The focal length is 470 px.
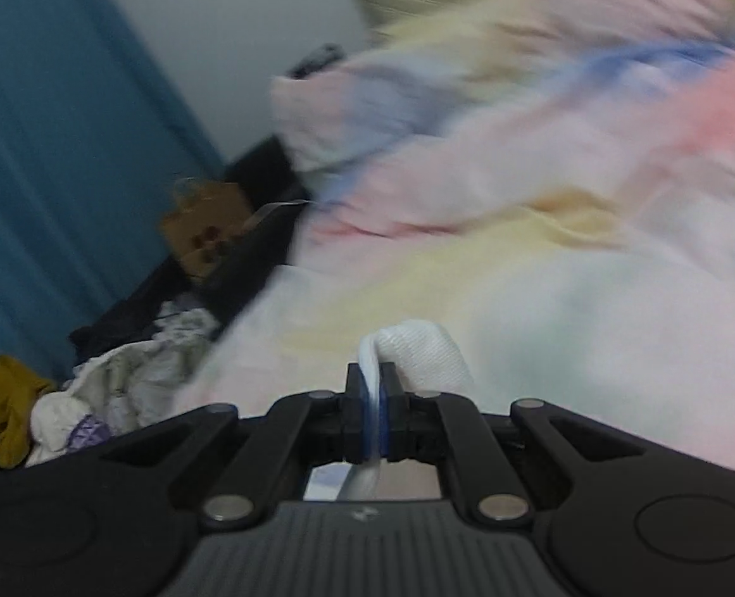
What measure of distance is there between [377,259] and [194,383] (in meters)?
0.281

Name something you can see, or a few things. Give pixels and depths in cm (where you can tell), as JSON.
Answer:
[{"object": "garment", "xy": [423, 352]}, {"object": "brown paper bag", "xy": [204, 235], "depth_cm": 143.9}, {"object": "pastel bedspread", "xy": [613, 223], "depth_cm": 38.2}]

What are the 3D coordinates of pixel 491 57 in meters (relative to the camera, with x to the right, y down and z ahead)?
(0.180, -0.344, 0.593)

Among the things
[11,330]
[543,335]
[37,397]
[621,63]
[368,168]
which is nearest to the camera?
[543,335]

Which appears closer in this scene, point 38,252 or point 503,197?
point 503,197

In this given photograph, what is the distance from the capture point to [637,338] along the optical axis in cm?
27.6

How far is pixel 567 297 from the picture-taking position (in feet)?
1.102

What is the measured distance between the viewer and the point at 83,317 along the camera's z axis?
4.445 feet

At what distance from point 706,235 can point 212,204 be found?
1368 mm

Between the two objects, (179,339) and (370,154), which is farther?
(179,339)

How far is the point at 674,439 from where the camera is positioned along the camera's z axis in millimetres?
210

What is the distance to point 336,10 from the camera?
44.21 inches

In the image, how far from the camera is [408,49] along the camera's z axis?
0.665 m

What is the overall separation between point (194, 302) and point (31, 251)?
591 millimetres

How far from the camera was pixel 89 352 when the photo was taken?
3.487 feet

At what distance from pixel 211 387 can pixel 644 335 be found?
469 mm

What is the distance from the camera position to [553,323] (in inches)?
12.68

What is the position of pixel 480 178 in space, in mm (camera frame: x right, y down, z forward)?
(129, -136, 511)
